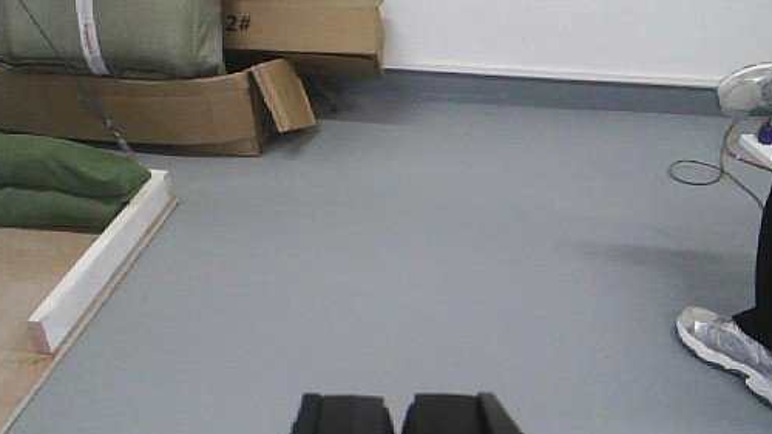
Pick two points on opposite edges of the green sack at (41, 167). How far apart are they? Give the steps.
Actual size ≈ 12.4 cm
Edges: (39, 187), (44, 138)
Apparent size = √((44 − 39)² + (187 − 138)²) = 49 px
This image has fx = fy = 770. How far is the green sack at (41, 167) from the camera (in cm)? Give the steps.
Distance = focal length × actual size ÷ apparent size = 770 × 12.4 ÷ 49 = 194.9 cm
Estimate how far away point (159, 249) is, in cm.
187.9
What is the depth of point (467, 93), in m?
2.750
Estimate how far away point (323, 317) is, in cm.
165.6
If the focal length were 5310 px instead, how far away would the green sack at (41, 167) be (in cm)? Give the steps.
Distance = focal length × actual size ÷ apparent size = 5310 × 12.4 ÷ 49 = 1343.8 cm
